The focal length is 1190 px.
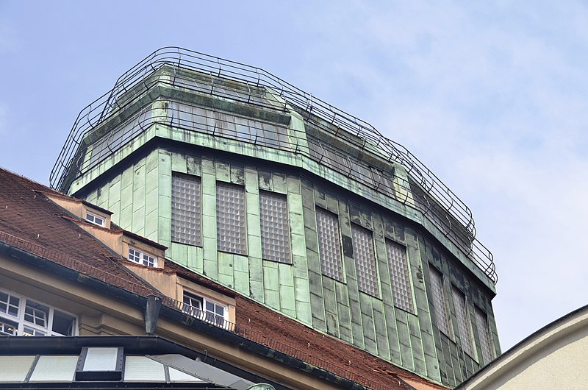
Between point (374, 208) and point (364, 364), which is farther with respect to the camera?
point (374, 208)

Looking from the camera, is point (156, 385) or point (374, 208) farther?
point (374, 208)

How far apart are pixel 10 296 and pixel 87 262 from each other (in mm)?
2827

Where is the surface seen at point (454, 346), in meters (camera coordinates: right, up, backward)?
(5.35, -5.03, -39.62)

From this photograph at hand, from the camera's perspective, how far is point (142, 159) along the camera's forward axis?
122 feet

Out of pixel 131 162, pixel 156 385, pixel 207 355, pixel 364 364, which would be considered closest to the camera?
pixel 156 385

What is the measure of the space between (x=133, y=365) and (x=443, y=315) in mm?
25324

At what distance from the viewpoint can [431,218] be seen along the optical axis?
41.5 meters

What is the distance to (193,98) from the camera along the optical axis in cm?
3844

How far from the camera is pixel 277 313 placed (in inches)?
1308

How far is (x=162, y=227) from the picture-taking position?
3531cm

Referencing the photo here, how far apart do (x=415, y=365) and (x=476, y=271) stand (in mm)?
6822

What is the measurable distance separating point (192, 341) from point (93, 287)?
2.42m

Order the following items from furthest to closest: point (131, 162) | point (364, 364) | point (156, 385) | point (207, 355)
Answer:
point (131, 162)
point (364, 364)
point (207, 355)
point (156, 385)

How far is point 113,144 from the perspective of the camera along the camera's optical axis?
3881cm

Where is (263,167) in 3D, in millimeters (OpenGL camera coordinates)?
(-971, 877, -37875)

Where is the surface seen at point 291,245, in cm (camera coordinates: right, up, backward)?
(-8, -155, -3675)

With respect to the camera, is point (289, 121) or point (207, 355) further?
point (289, 121)

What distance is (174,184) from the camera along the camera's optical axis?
3653cm

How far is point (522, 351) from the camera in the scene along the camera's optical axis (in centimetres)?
1952

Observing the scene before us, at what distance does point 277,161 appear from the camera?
3772cm

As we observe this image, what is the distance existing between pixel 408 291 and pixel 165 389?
24.6 meters

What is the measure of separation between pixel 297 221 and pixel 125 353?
21301 mm
